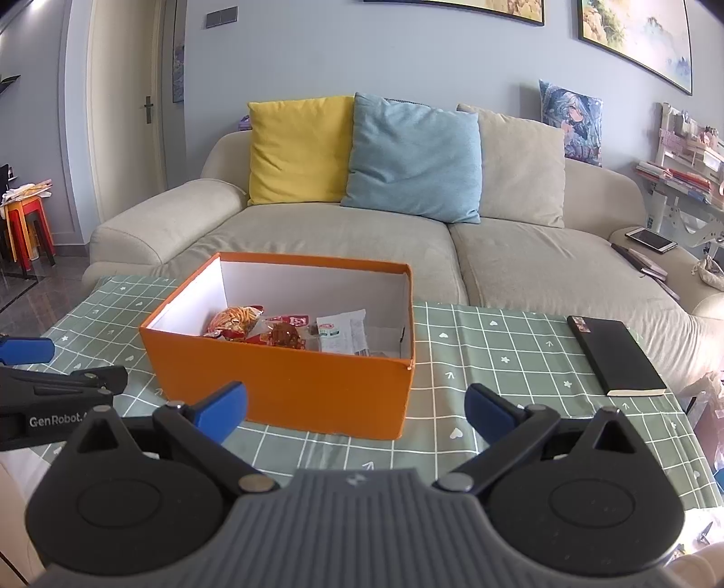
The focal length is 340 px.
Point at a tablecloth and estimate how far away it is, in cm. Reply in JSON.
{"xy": [497, 362], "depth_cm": 46.9}
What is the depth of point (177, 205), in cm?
93.6
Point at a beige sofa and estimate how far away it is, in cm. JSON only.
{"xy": [362, 244], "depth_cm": 80.7}
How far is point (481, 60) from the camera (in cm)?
108.7
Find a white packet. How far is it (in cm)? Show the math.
Position in the image: (341, 337)
Edges: (319, 335), (365, 332)
Apparent size = √((365 - 319)² + (335 - 332)²) = 46 px
Actual size ≈ 5.5 cm
Depth = focal length × actual size / apparent size = 340 × 5.5 / 46 = 40.7 cm
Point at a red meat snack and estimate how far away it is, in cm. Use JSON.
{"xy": [283, 334], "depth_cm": 44.5}
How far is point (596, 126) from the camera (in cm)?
104.8
